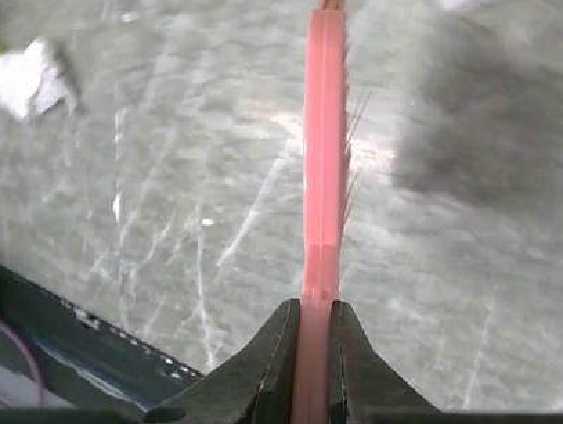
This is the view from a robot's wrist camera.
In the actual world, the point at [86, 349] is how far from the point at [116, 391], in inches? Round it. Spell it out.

Two inches

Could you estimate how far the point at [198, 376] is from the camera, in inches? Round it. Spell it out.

Seventeen inches

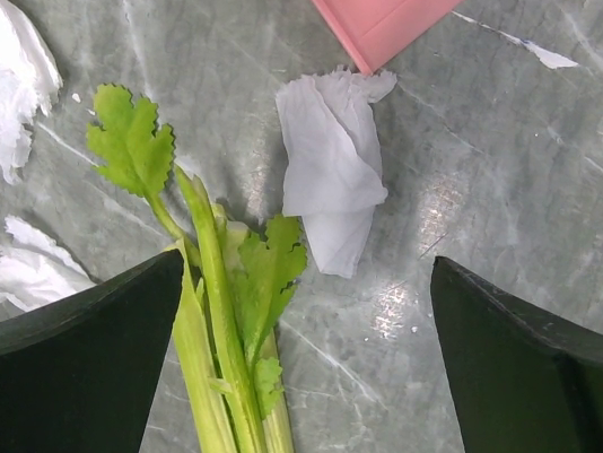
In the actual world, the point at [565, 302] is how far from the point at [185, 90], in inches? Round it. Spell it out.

Nine inches

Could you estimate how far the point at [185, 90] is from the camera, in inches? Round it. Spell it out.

Eight inches

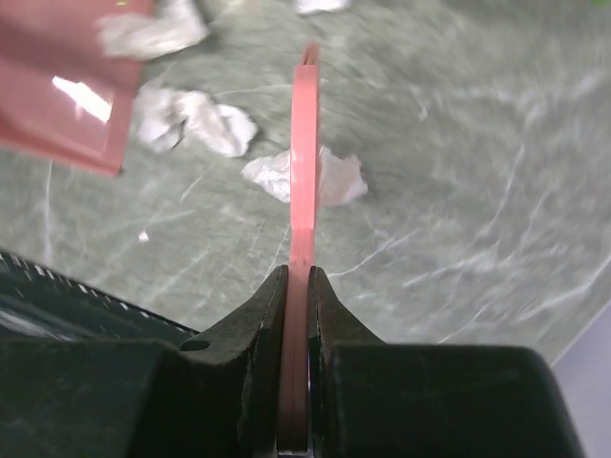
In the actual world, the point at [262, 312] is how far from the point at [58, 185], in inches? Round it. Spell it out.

Twelve inches

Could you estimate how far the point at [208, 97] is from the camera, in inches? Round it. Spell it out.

Twelve inches

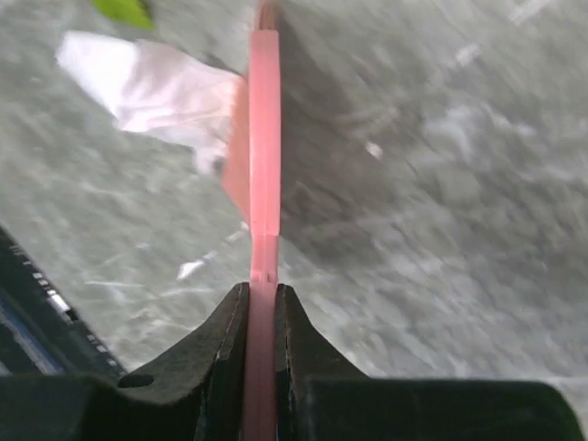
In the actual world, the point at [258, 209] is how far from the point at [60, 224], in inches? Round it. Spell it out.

Nine inches

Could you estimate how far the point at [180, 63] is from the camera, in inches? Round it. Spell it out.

Nine inches

